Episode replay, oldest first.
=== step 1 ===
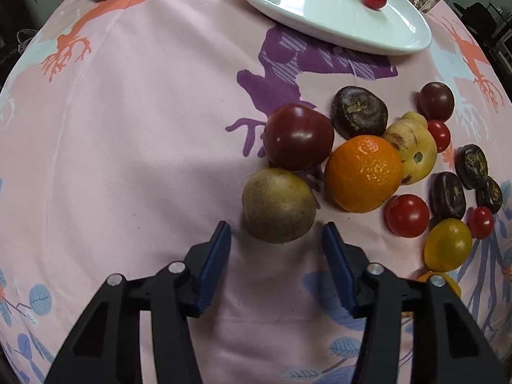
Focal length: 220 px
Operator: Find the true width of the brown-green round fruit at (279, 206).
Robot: about 4.0 centimeters
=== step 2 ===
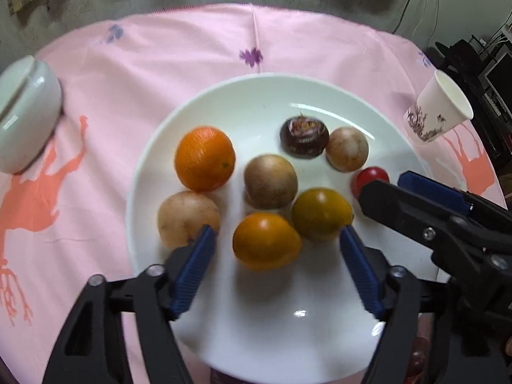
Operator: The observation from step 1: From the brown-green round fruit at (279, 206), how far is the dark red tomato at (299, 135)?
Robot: about 3.8 centimeters
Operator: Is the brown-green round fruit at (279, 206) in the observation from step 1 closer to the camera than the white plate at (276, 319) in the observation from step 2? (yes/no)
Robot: yes
